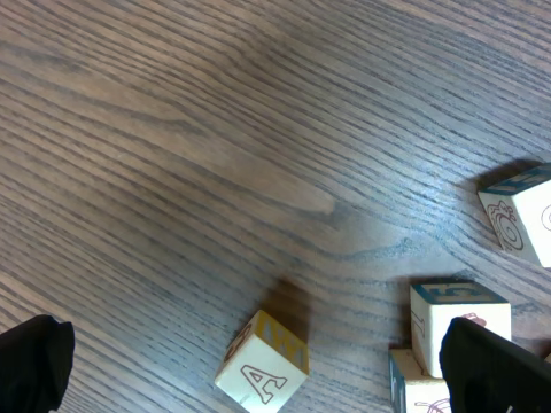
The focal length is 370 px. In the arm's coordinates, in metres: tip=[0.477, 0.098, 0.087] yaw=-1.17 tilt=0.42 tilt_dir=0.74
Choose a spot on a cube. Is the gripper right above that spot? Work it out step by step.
Cube: pixel (548, 216)
Going straight down, the gripper lands at: (267, 264)
Offset right in the image ≈ 0.106 m
Offset up in the image ≈ 0.029 m
Image right, in the arm's axes = (cos(yaw), sin(yaw)) = (cos(-1.17), sin(-1.17)) = (0.390, -0.921)
Image up, in the arm's axes = (-sin(yaw), cos(yaw)) = (0.921, 0.390)
Move = offset right × image right + offset up × image up = 0.106 × (0.390, -0.921) + 0.029 × (0.921, 0.390) = (0.068, -0.086) m
New position = tip + move = (0.477, 0.098) + (0.068, -0.086) = (0.545, 0.012) m
Distance to move = √(0.068² + (-0.086)²) = 0.110 m
Lined up (within 0.02 m)? 0.110 ≥ 0.02, so no
